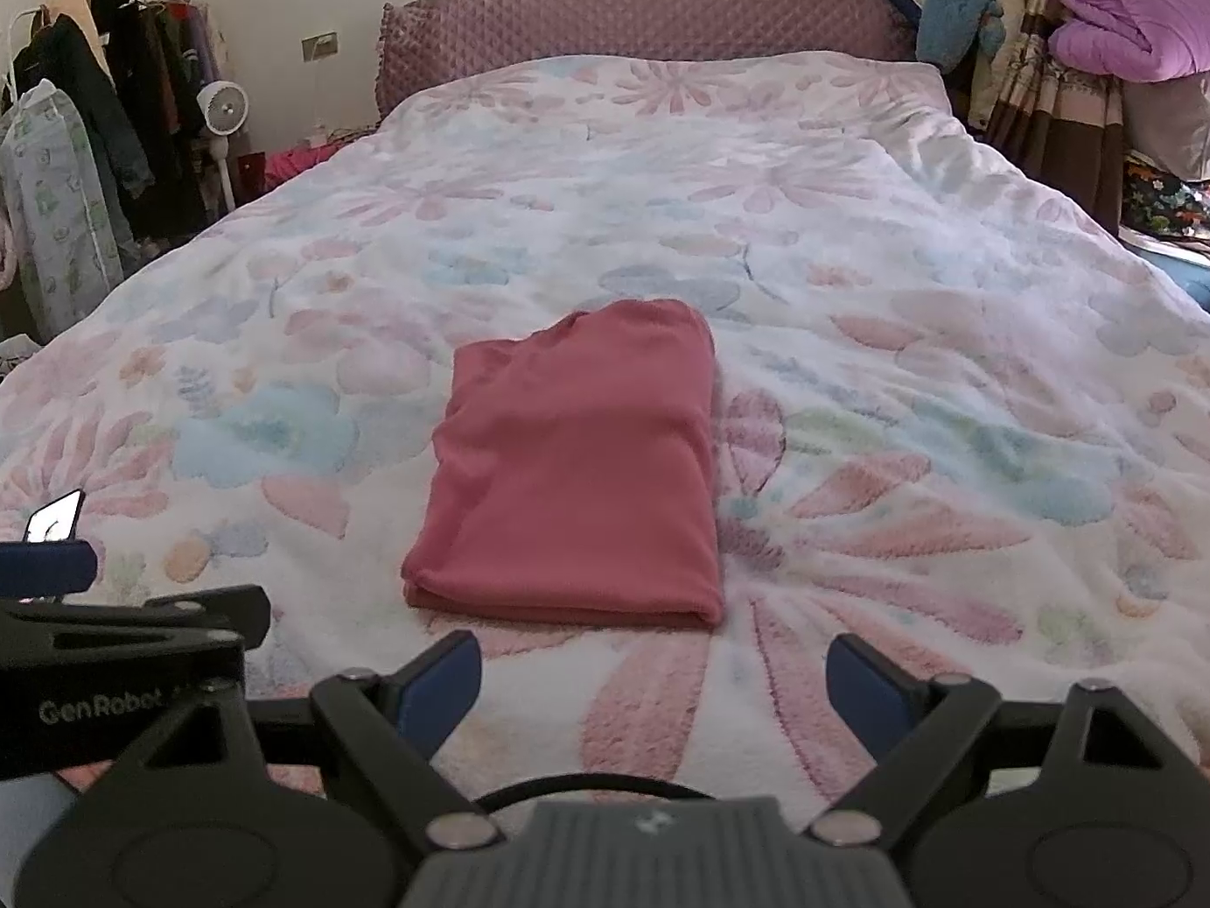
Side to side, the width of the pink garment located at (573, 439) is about 177 mm.
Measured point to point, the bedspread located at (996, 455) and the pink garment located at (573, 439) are 317 mm apart.
